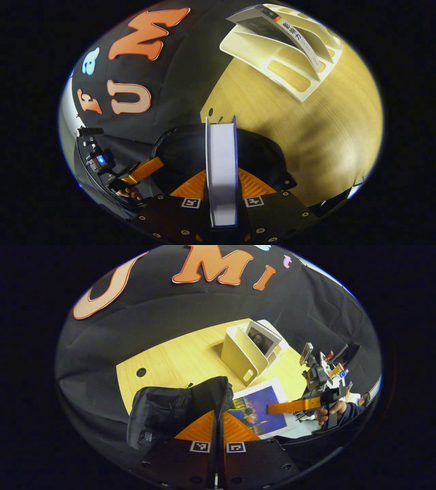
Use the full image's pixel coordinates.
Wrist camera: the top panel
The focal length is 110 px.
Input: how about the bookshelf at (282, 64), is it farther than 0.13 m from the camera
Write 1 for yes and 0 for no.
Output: 1
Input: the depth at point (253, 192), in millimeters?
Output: 79 mm from the camera.
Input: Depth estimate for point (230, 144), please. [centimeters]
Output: Close to 12.4 cm.
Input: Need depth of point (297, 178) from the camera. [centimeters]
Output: Roughly 19.6 cm from the viewpoint.
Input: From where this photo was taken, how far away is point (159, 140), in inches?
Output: Estimated at 6.9 in.
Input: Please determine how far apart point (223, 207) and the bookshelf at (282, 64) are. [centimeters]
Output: Roughly 42.0 cm in a straight line.
